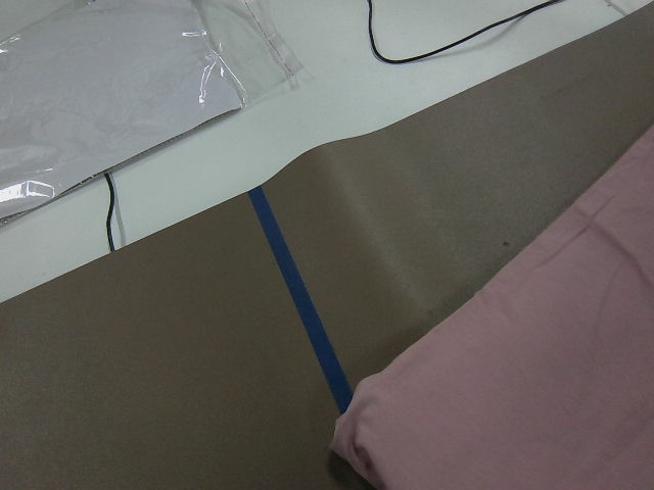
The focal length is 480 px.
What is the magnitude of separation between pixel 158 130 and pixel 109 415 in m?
0.343

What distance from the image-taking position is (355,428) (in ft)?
0.795

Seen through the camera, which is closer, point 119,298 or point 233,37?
point 119,298

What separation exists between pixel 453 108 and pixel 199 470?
0.274 metres

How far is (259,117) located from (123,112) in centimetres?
16.3

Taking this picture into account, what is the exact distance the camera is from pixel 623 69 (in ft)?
1.043

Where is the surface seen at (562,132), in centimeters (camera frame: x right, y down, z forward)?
(15.0, -7.4, 30.4)

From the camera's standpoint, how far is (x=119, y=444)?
10.28 inches

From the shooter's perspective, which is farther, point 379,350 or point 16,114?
point 16,114

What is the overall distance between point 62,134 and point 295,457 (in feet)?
1.572

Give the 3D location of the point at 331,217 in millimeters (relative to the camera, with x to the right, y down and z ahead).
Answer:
(3, -19, 305)

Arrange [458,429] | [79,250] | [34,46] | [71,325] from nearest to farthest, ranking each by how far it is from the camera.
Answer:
[458,429]
[71,325]
[79,250]
[34,46]

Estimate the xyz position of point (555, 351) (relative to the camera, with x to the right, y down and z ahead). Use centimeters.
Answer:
(11.6, 5.3, 24.2)

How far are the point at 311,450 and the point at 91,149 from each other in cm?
43.6

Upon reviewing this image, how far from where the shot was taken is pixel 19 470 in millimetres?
265

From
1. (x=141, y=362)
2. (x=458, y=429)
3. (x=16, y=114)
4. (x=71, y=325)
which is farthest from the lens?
(x=16, y=114)

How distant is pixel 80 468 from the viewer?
25.9 cm

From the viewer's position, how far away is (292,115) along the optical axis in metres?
0.502

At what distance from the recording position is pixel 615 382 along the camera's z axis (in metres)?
0.231

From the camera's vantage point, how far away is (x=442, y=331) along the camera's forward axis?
257 millimetres

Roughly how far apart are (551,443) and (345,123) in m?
0.351

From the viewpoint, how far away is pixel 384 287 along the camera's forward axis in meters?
0.276

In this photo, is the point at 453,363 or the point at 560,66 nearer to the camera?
the point at 453,363
